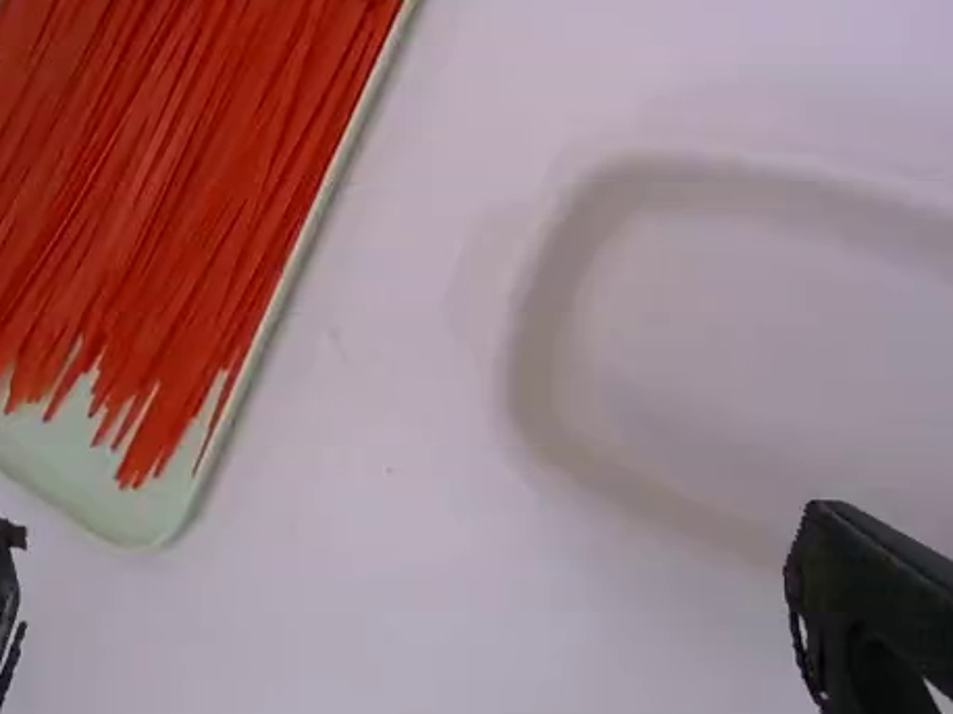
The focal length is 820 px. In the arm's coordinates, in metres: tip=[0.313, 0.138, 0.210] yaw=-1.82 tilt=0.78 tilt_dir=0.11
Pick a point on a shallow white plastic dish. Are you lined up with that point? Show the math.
Shallow white plastic dish: at (775, 350)
Spot straight below the gripper: (617, 499)
Offset right in the image ≈ 0.064 m
Offset up in the image ≈ 0.054 m
Image right, in the arm's axes = (cos(yaw), sin(yaw)) = (cos(-1.82), sin(-1.82)) = (-0.247, -0.969)
Image up, in the arm's axes = (-sin(yaw), cos(yaw)) = (0.969, -0.247)
Move = offset right × image right + offset up × image up = 0.064 × (-0.247, -0.969) + 0.054 × (0.969, -0.247) = (0.037, -0.075) m
Goal = tip + move = (0.313, 0.138) + (0.037, -0.075) = (0.350, 0.063) m
Distance to move = √(0.037² + (-0.075)²) = 0.084 m
Lined up (within 0.02 m)? 0.084 ≥ 0.02, so no
